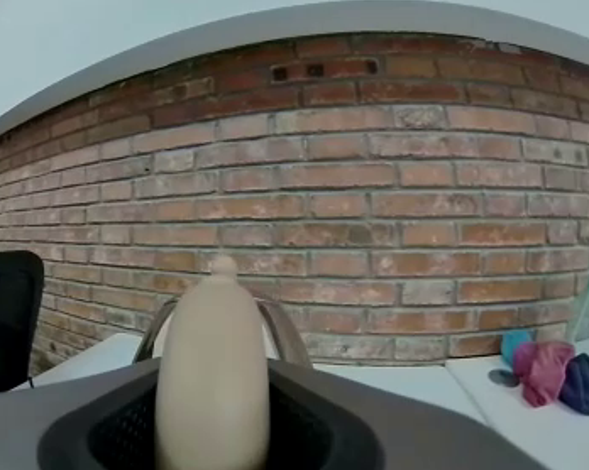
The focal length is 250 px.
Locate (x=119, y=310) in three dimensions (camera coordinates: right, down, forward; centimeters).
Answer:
(-47.0, 21.7, 58.4)

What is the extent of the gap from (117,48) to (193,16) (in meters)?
0.19

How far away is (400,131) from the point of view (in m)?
0.52

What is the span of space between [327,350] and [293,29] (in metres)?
0.67

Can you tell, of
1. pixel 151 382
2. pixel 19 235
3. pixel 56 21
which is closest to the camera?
pixel 151 382

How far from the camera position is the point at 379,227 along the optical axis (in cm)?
53.3

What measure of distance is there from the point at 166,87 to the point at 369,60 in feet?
1.60

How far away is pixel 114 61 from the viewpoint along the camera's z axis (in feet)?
1.38

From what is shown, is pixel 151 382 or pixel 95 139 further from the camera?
pixel 95 139

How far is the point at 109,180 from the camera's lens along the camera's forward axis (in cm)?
56.5

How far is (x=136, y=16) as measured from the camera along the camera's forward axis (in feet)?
1.28

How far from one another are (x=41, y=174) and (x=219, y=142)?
26.50 inches

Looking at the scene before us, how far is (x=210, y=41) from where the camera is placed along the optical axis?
443mm

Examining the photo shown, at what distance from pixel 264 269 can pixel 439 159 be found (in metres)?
0.43

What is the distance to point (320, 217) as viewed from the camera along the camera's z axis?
0.54m

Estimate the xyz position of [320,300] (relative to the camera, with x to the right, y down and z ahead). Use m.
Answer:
(0.058, 0.136, 0.548)

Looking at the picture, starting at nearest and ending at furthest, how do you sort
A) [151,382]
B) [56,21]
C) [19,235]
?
1. [151,382]
2. [56,21]
3. [19,235]

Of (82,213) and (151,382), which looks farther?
(82,213)

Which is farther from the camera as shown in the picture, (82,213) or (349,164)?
(82,213)

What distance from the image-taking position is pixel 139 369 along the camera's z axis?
0.08 m

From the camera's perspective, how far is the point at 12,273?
0.945 ft

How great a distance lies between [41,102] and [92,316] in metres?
0.69

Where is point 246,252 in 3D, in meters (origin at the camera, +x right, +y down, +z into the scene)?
(-0.103, 0.039, 0.552)
